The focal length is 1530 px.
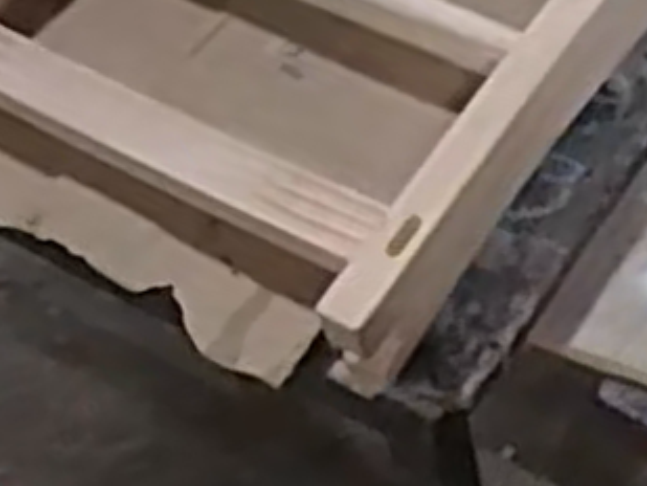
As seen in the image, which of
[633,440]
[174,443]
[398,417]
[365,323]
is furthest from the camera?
[174,443]

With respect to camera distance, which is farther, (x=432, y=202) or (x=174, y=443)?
(x=174, y=443)

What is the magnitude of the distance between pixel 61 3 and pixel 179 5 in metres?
0.095

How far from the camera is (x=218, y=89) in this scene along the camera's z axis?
110.1 cm

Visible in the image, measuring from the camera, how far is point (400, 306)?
0.895 meters

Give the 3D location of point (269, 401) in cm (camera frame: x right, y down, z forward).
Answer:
(-6.1, 18.0, 178.0)

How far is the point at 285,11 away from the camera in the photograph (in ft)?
3.590

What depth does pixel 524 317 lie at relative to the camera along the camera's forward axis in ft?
3.056

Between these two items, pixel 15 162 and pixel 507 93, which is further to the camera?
pixel 15 162

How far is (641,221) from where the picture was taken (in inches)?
38.62

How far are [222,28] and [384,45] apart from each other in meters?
0.133

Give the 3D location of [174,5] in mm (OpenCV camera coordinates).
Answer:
(-109, -174, 1129)

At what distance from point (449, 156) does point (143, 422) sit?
3.466 feet

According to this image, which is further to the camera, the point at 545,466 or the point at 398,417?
the point at 545,466

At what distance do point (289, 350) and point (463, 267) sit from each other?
0.117 metres

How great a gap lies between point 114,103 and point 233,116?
0.481ft

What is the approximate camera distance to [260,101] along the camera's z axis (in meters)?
1.093

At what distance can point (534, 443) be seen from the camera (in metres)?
1.678

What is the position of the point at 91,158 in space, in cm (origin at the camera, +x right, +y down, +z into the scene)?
(-14.8, -5.5, 99.7)

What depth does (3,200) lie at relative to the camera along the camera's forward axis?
1046mm

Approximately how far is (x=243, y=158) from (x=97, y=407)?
1000mm

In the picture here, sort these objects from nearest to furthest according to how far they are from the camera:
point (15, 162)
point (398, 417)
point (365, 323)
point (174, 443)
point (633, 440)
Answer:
point (365, 323) → point (398, 417) → point (15, 162) → point (633, 440) → point (174, 443)

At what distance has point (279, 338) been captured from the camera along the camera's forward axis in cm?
93.8
